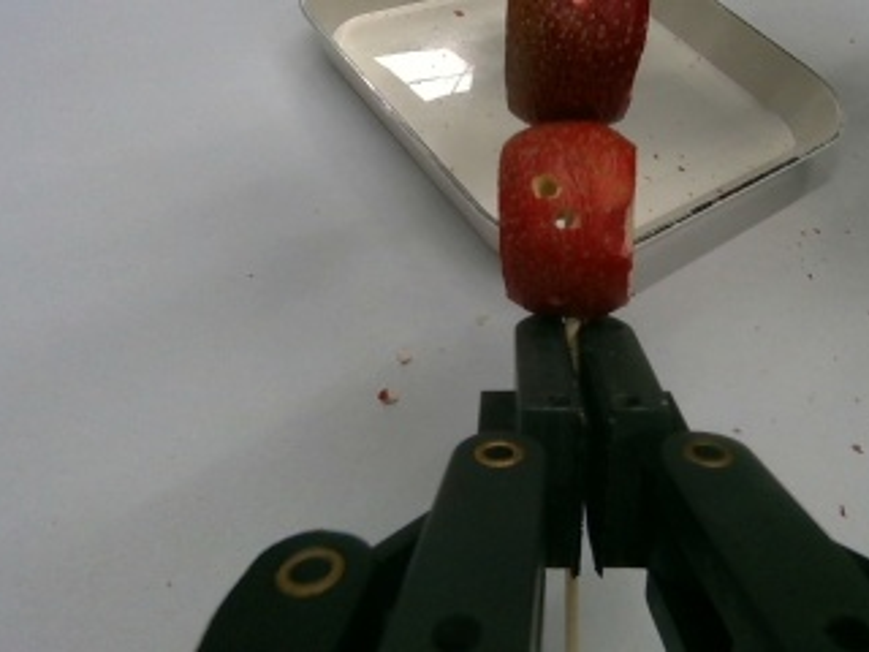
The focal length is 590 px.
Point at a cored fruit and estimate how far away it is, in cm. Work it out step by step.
Location: (566, 158)
Edge pixels: (566, 123), (566, 316)
Apparent size = 316 - 123 = 193 px
True size ≈ 2.9 cm
Distance = focal length × true size / apparent size = 590 × 2.9 / 193 = 8.9 cm
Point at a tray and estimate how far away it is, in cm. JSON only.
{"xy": [734, 115], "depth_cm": 21.8}
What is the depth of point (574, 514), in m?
0.079
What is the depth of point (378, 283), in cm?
15.4
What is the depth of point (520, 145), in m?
0.088
